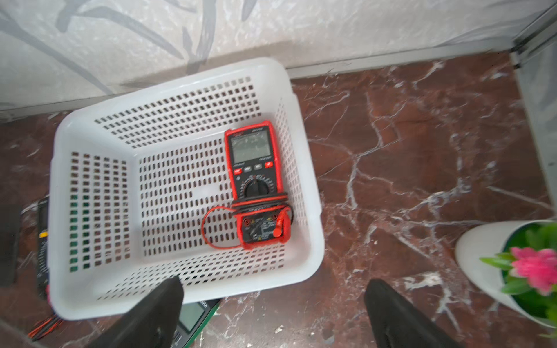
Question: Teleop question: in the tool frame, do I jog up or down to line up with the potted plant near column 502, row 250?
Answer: To aim directly at the potted plant near column 502, row 250, the end effector must shift, in its own frame, down.

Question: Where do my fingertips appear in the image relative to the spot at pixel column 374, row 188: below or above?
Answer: In the image, the fingertips are below the spot at pixel column 374, row 188.

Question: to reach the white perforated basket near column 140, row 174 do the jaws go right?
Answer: No

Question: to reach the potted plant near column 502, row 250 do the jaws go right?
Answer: Yes

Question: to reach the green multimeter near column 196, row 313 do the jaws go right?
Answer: No

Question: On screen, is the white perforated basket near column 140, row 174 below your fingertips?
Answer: No.

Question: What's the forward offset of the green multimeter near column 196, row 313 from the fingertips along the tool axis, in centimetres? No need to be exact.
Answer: Still 11 centimetres.

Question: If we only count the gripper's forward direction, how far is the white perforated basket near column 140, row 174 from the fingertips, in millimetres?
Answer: 268 millimetres ahead.

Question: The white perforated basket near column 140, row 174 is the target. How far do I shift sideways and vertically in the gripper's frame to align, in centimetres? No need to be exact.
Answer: Shift 25 centimetres to the left and 8 centimetres down.

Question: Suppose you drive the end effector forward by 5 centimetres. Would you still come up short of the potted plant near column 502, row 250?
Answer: Yes

